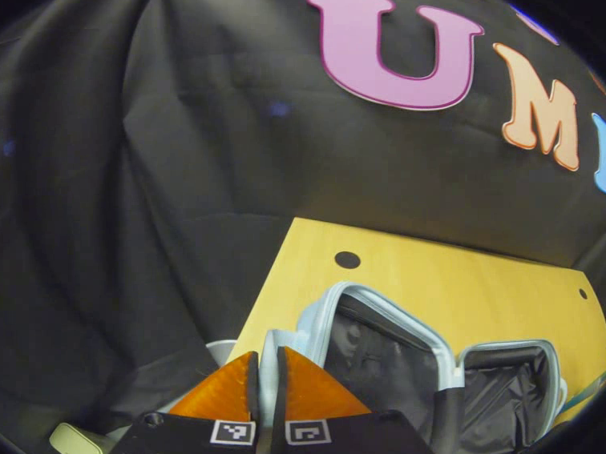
Prompt: Give me the depth of the wooden table near (464, 271). I need it in cm.
Response: 48.9 cm

Prompt: Give me the depth of the surface at (164, 156). I need it in cm.
Response: 48.5 cm

Prompt: Give me the depth of the surface at (167, 272). I need it in cm.
Response: 60.8 cm

Prompt: Give me the depth of the surface at (122, 367). I need it in cm.
Response: 52.0 cm

Prompt: Give me the depth of the surface at (406, 146). I need it in cm.
Response: 45.3 cm

Prompt: Give me the depth of the surface at (226, 51). I need it in cm.
Response: 36.8 cm

